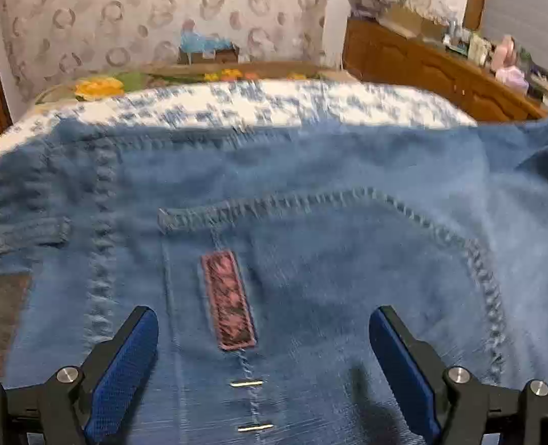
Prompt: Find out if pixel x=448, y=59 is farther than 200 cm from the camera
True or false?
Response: False.

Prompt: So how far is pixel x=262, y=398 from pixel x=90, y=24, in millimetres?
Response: 2044 mm.

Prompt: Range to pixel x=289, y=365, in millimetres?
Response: 116 mm.

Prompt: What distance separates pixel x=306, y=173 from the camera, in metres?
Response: 0.195 m.

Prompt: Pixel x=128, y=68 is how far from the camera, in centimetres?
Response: 162.6 cm.

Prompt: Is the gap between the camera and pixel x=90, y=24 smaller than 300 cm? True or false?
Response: True.

